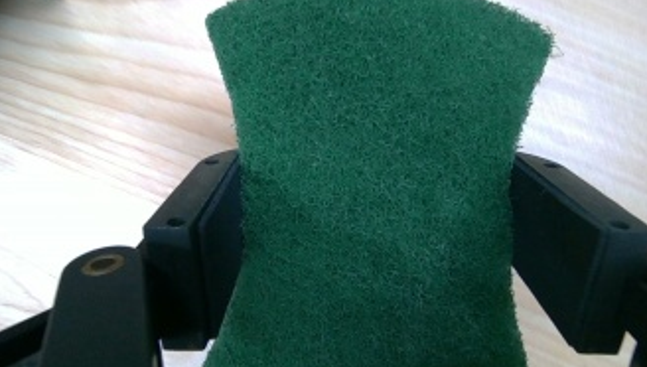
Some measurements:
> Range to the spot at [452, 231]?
8.7 cm
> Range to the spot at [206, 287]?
7.4 cm
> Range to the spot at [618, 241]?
6.6 cm
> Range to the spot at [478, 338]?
8.8 cm
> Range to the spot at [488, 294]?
8.9 cm
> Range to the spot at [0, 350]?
6.4 cm
